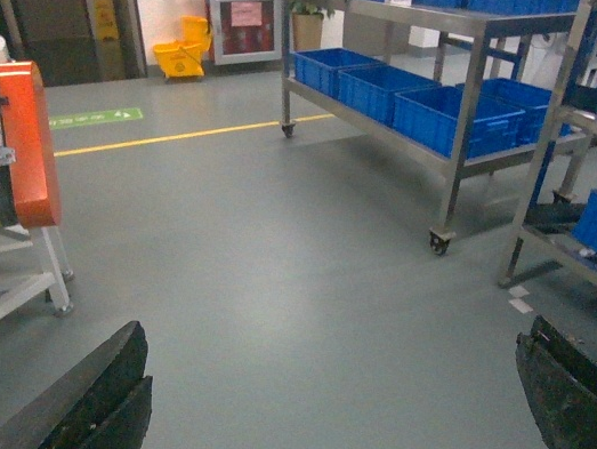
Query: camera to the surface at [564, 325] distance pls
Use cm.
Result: About 152.5 centimetres
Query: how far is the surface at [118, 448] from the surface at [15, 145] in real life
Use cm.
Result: About 125.9 centimetres
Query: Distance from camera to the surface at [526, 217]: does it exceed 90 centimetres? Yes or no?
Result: Yes
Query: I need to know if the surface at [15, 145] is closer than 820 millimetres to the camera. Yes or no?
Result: No
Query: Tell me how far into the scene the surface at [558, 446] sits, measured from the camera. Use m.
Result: About 0.094 metres
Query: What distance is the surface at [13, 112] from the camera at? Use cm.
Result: About 112.7 centimetres
